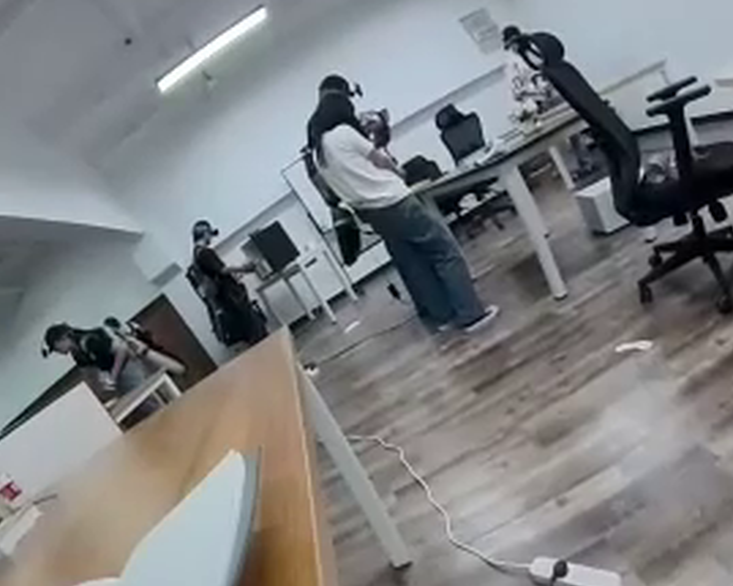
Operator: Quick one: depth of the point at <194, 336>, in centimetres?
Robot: ~484 centimetres.
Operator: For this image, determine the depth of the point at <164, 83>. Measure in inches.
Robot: ~144 inches.
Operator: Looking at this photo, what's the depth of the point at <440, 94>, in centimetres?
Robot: ~525 centimetres.
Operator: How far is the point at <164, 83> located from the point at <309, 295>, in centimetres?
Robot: ~276 centimetres.
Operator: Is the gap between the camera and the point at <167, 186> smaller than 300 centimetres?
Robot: No.
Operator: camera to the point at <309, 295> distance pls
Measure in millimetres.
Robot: ~5150 millimetres.
